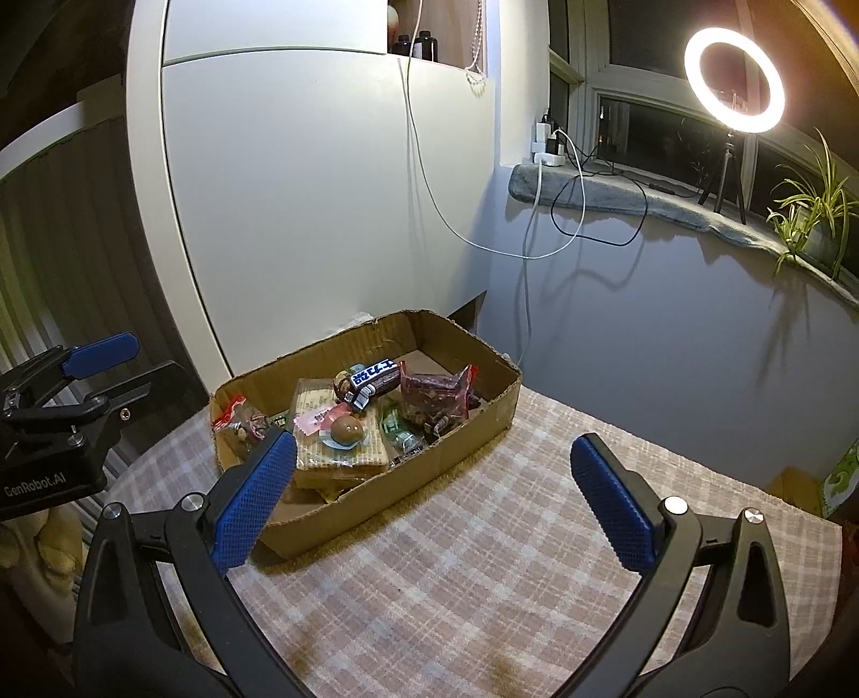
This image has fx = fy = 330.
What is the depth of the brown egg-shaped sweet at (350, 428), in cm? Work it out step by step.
Actual size ~ 2.6 cm
Edges: (331, 438), (361, 423)
Apparent size = sqrt((361 - 331)**2 + (438 - 423)**2) = 34 px
Depth = focal length * actual size / apparent size = 330 * 2.6 / 34 = 25.2 cm
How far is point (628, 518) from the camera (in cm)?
6.3
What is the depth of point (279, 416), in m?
0.317
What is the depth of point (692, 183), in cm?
87.7
